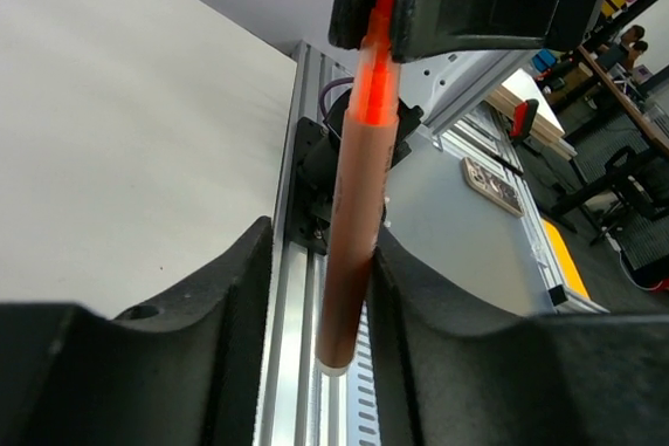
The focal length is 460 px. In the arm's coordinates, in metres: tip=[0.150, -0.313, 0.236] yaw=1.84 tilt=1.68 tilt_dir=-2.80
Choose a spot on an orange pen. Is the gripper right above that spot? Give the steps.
Orange pen: pixel (371, 118)
Where the gripper would land: (108, 429)
Offset right in the image ≈ -0.023 m (measured parallel to the ground, though from here the point appears right of the landing spot)
Offset up in the image ≈ -0.024 m (measured parallel to the ground, though from here the point appears above the landing spot)
Image right, in the arm's axes = (cos(yaw), sin(yaw)) = (cos(1.84), sin(1.84)) = (-0.266, 0.964)
Image up, in the arm's axes = (-sin(yaw), cos(yaw)) = (-0.964, -0.266)
Move = offset right · image right + offset up · image up = -0.023 · (-0.266, 0.964) + (-0.024) · (-0.964, -0.266) = (0.029, -0.016) m
Target = tip + move = (0.150, -0.313) + (0.029, -0.016) = (0.179, -0.329) m
Length of the move = √(0.029² + (-0.016)²) = 0.033 m
Lined up (within 0.02 m)? 0.033 ≥ 0.02, so no
